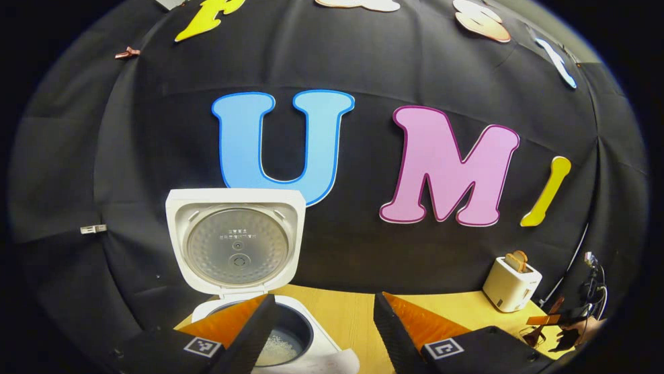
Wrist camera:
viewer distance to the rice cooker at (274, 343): 0.333 metres
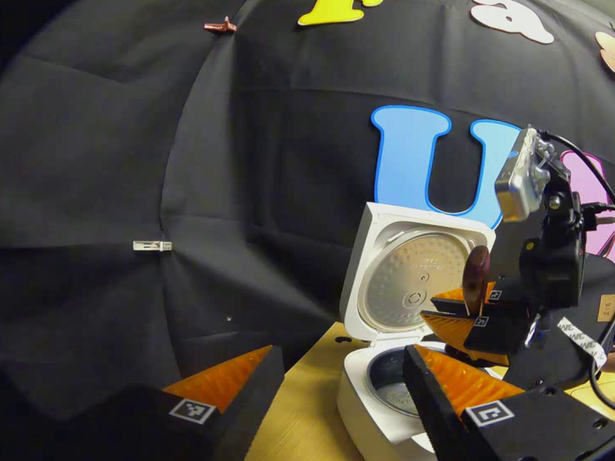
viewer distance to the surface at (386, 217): 0.311 metres
